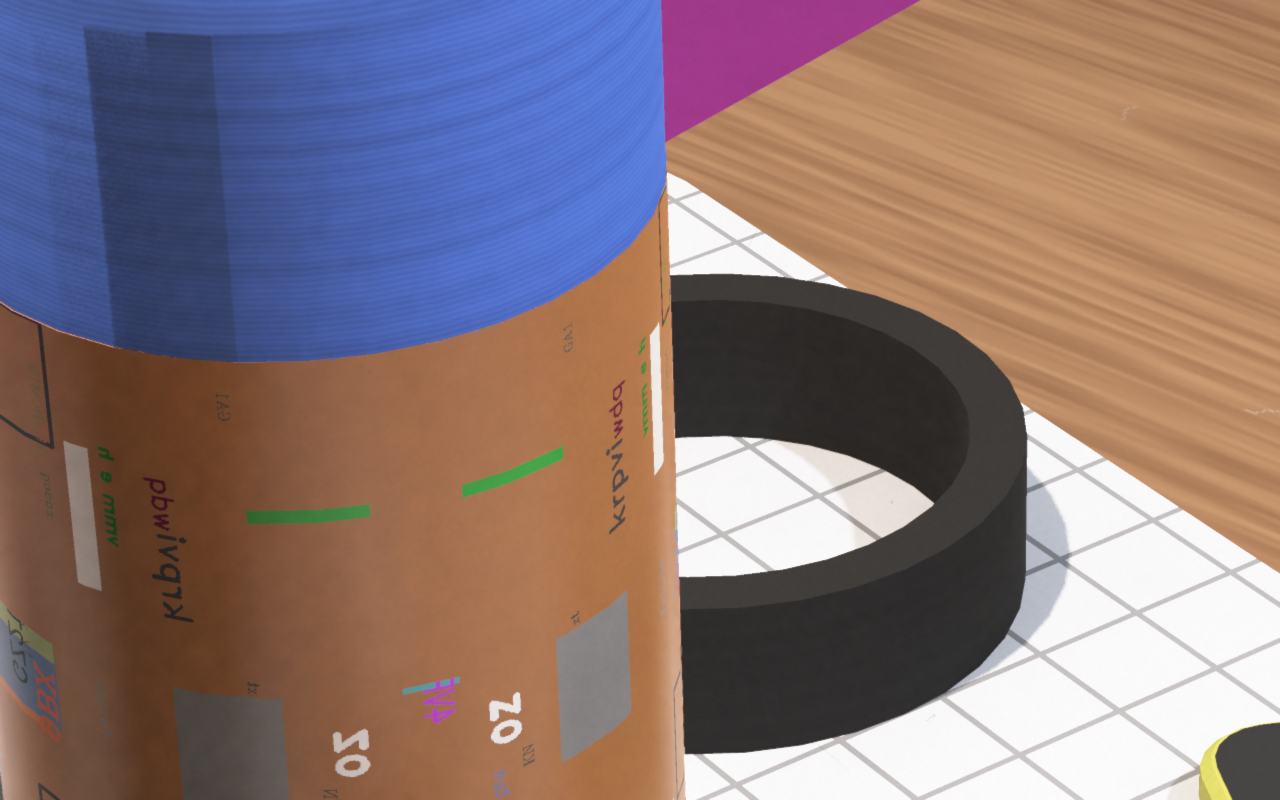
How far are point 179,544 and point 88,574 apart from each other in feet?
0.043

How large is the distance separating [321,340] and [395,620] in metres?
0.034

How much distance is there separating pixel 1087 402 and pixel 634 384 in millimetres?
263

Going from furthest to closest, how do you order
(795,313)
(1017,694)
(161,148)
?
(795,313)
(1017,694)
(161,148)

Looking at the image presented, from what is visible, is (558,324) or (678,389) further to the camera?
(678,389)

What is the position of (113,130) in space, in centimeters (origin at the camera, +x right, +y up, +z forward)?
(-5.0, 2.6, 47.4)

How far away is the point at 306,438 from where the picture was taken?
1.604ft

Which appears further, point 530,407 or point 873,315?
point 873,315

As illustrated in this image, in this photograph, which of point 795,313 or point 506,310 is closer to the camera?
point 506,310

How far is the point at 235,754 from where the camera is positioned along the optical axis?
509 millimetres

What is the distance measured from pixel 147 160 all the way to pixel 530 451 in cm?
5.2

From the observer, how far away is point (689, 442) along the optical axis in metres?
0.756

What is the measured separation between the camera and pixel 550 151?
19.10 inches

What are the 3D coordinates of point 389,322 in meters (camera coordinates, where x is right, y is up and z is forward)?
(-0.024, 0.008, 0.484)

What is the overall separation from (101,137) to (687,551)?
265 mm

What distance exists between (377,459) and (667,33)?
7.733ft

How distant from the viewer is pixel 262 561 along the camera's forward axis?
1.628 ft

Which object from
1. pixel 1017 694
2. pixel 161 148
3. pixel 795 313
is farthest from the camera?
pixel 795 313

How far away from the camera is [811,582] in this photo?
678 mm

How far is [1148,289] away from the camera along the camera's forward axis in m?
0.793

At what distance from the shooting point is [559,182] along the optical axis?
0.488 metres

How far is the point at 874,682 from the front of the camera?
686 mm

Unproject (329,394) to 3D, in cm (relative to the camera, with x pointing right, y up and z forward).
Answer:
(-3.0, 0.1, 48.6)
